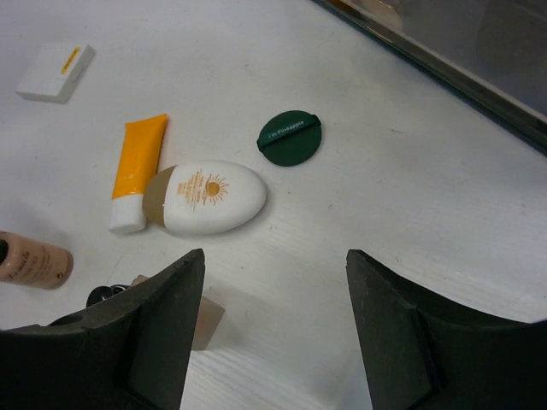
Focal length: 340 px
<question>Range to the point at [528, 319], in millimeters? Format: JSON</question>
<answer>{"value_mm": 187}</answer>
<question>Guess how far the point at [132, 395] is from the lens. Use millimeters. Format: JSON</question>
<answer>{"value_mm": 78}</answer>
<question>Give the depth of the point at [294, 290] relative to the camera. Use millimeters. Format: JSON</question>
<answer>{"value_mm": 229}</answer>
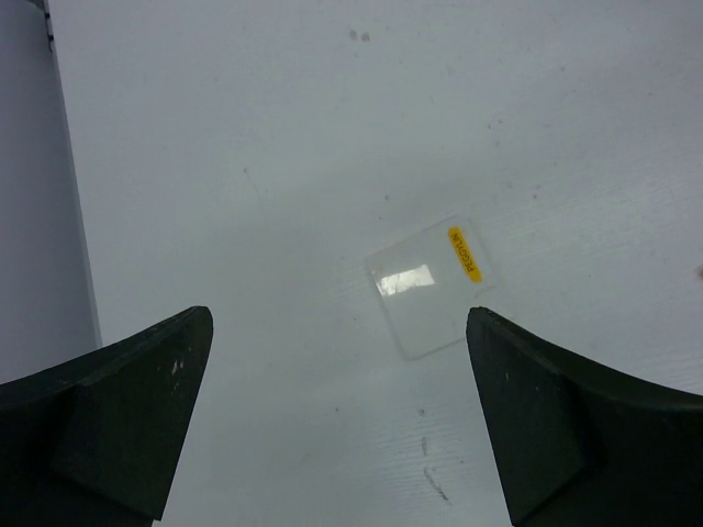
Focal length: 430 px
<question>Range to the point at [164, 402], in millimeters? Format: JSON</question>
<answer>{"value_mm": 114}</answer>
<question>Guess how far the point at [469, 404] is from the lens. Use millimeters. Format: JSON</question>
<answer>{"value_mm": 282}</answer>
<question>Give the depth of the point at [32, 441] relative to the camera. Use millimeters. Format: JSON</question>
<answer>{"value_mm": 68}</answer>
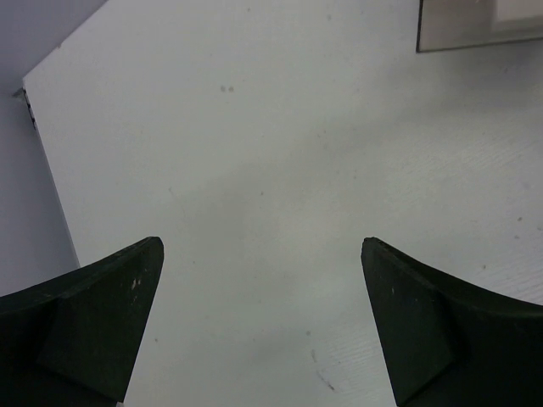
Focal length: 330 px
<question>Range to the point at [219, 311], in millimeters? Format: JSON</question>
<answer>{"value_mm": 370}</answer>
<question>Guess how far the point at [23, 79] is from the lens. Use millimeters. Format: JSON</question>
<answer>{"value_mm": 527}</answer>
<question>Give the depth of the point at [257, 377] relative to the camera. Use millimeters. Format: JSON</question>
<answer>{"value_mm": 348}</answer>
